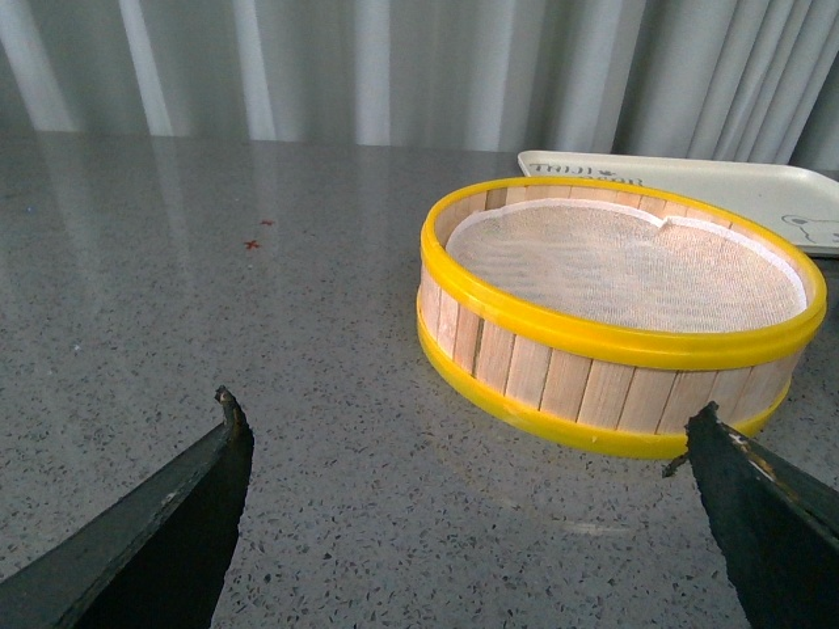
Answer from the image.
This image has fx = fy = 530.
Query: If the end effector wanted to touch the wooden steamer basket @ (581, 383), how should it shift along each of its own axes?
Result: 61 millimeters right / 65 millimeters down / 103 millimeters forward
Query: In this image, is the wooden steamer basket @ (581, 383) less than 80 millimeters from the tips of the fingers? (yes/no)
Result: no
